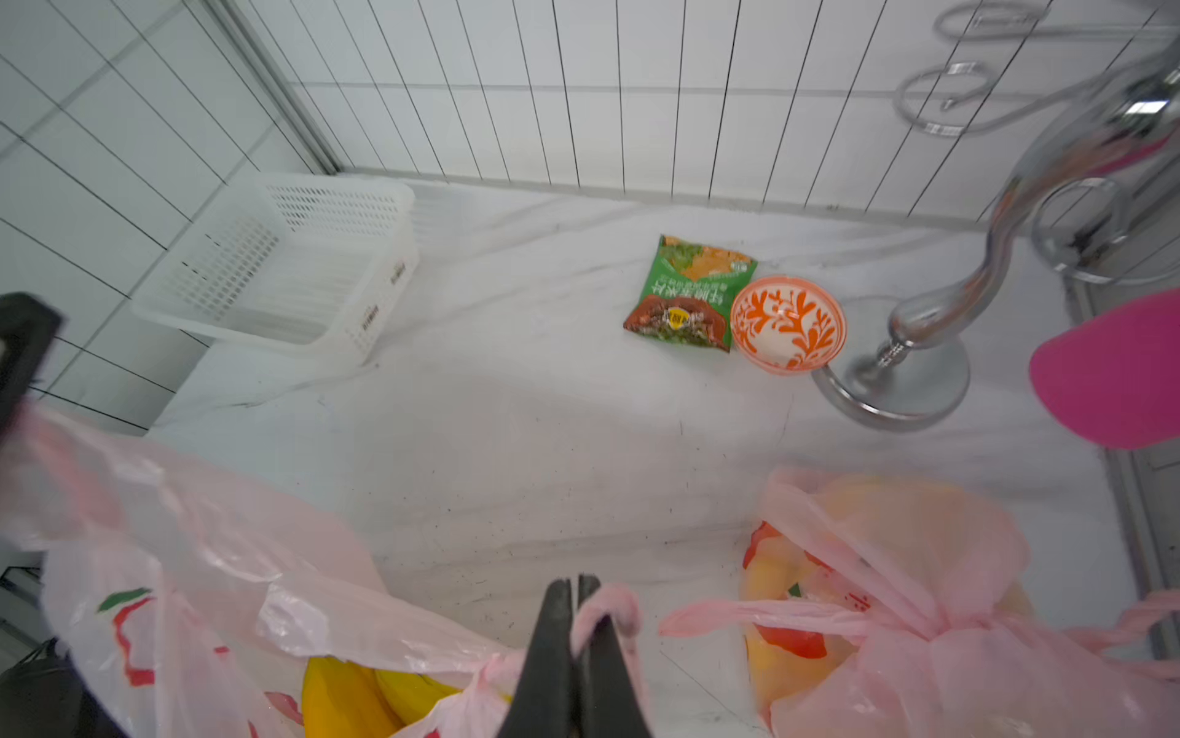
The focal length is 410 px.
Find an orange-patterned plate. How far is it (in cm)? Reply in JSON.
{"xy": [788, 324], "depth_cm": 47.9}
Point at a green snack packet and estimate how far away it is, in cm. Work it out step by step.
Pixel: (698, 278)
Opposite edges: (647, 279), (731, 307)
Size in the image = √((731 − 647)² + (307 − 279)²) = 89 px
Physical size ≈ 10.9 cm
Depth = focal length × physical size ÷ size in the image = 410 × 10.9 ÷ 89 = 50.2 cm
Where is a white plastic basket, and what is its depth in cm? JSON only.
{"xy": [289, 270], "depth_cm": 68.6}
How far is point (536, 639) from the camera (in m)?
0.074
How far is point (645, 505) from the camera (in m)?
0.435
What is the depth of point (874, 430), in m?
0.432
